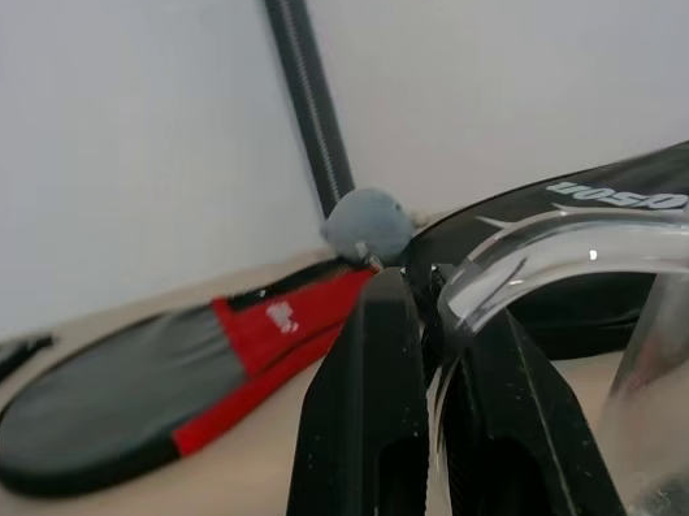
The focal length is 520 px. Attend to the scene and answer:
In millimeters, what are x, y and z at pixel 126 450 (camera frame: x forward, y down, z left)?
(286, 105, 118)

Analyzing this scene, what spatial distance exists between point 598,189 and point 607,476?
0.418 m

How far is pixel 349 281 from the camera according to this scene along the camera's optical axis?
1.286 feet

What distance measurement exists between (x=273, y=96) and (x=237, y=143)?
0.272ft

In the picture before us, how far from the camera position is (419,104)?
2.343 ft

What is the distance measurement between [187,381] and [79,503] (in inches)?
3.35

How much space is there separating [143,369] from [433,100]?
20.92 inches

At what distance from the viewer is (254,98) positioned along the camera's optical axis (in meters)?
0.712

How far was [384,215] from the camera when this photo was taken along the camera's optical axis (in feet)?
1.385

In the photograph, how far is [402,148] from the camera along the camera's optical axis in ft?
2.389

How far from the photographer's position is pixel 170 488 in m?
0.274

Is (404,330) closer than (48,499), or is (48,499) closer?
(404,330)

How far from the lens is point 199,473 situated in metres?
0.278

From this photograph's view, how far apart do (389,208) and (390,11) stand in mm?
384

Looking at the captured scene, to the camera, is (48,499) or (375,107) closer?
(48,499)

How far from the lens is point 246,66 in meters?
0.699

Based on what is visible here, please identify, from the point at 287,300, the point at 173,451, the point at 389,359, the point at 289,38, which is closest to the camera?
the point at 389,359

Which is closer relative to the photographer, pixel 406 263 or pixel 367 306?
pixel 367 306

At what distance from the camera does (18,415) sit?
35.5 centimetres

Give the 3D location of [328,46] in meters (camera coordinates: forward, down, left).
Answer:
(0.686, -0.287, 0.022)

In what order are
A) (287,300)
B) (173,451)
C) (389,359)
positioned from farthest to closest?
(287,300) → (173,451) → (389,359)

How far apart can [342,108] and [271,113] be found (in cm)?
10.1

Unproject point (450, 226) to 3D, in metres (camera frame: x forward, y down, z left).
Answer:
(0.436, -0.027, -0.091)
